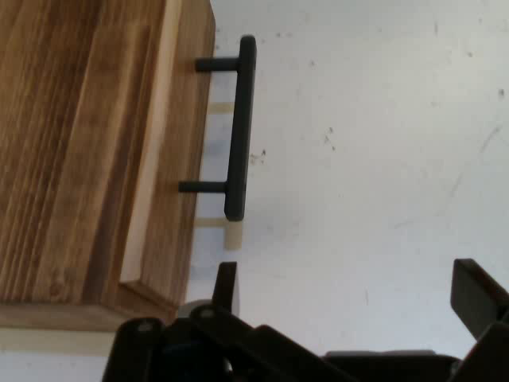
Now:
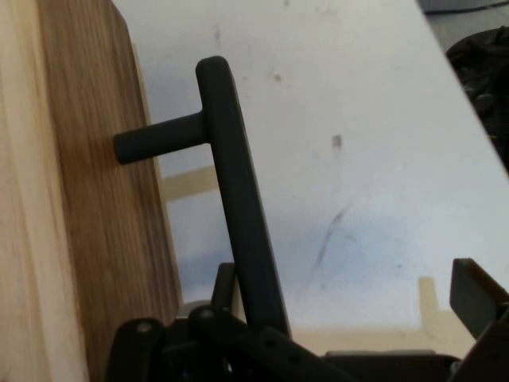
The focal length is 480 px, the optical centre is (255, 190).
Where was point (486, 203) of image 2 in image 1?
out of view
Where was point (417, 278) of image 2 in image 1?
out of view
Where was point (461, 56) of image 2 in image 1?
out of view
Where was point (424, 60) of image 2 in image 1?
out of view
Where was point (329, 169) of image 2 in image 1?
[487, 103]
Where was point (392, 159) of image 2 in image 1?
out of view
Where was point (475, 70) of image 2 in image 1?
out of view
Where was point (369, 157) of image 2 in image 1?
out of view
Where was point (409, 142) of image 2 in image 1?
out of view
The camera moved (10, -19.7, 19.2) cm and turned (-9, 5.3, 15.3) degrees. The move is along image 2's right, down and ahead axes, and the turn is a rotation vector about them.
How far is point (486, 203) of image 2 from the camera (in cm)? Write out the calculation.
Same point in image 1: out of view, so can't triangulate
Estimated depth ≈ 25.8 cm
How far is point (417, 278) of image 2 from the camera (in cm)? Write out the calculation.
Same point in image 1: out of view, so can't triangulate
Estimated depth ≈ 25.6 cm
